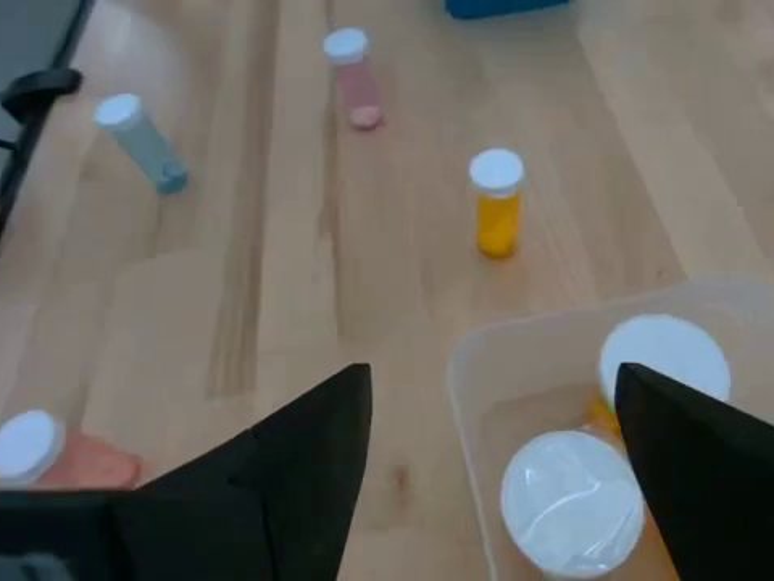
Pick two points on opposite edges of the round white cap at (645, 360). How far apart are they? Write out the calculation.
Actual size ≈ 4.4 cm
Edges: (600, 363), (724, 355)
Size in pixels = √((724 − 600)² + (363 − 355)²) = 124 px
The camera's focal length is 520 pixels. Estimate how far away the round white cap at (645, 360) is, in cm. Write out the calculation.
Distance = focal length × actual size ÷ size in pixels = 520 × 4.4 ÷ 124 = 18.5 cm
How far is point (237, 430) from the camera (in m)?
0.258
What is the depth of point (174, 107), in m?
0.395
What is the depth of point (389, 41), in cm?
41.2
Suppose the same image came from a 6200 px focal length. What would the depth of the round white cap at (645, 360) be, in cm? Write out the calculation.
Distance = focal length × actual size ÷ size in pixels = 6200 × 4.4 ÷ 124 = 220.0 cm
